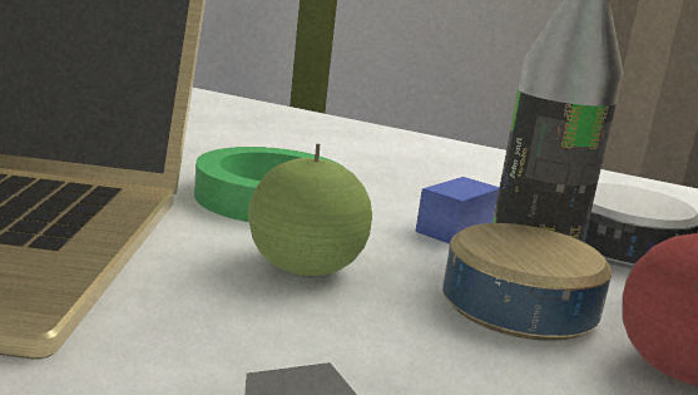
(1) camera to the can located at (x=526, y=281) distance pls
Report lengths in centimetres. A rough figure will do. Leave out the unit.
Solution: 39
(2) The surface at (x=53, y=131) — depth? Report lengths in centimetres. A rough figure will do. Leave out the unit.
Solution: 54
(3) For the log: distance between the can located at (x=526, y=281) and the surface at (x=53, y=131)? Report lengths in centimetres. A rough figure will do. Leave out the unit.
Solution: 33
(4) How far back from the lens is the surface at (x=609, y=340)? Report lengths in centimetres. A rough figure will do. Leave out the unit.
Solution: 42
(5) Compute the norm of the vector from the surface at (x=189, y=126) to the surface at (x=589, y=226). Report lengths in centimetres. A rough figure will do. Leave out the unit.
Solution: 39
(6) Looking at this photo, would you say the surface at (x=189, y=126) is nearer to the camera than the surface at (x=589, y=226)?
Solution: no
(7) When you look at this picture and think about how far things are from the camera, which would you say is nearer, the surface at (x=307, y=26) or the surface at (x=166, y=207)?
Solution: surface at (x=166, y=207)
